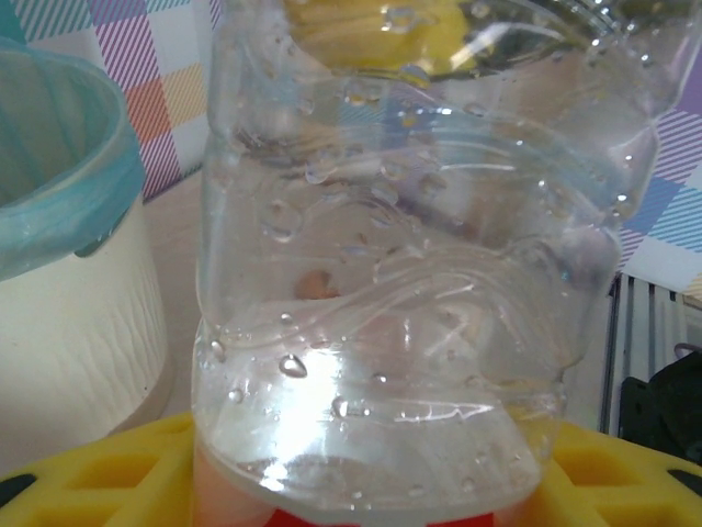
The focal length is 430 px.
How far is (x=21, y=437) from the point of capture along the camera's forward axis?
305 millimetres

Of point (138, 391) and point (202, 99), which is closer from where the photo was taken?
point (138, 391)

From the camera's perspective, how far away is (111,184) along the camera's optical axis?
0.26 m

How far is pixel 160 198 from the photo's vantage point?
0.71m

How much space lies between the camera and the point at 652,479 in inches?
2.38

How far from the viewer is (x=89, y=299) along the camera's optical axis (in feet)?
0.91

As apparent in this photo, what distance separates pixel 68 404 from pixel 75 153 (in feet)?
0.71

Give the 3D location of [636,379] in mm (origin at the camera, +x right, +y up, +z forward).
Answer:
(358, -140, 523)

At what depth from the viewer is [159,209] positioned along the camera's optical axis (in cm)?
69.1

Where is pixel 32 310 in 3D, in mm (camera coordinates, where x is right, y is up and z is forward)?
(-177, -26, 241)

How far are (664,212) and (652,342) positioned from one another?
0.601 ft

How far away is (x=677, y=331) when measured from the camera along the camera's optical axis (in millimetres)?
599

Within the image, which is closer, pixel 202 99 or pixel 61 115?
pixel 61 115

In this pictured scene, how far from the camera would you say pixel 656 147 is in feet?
1.81

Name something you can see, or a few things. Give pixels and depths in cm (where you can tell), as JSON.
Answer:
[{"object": "bottle", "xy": [395, 331]}, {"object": "bin", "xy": [66, 331], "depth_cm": 27.2}]

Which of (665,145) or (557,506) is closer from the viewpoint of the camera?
(557,506)

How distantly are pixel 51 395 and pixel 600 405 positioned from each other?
55.0 centimetres

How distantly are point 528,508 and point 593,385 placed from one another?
0.55m
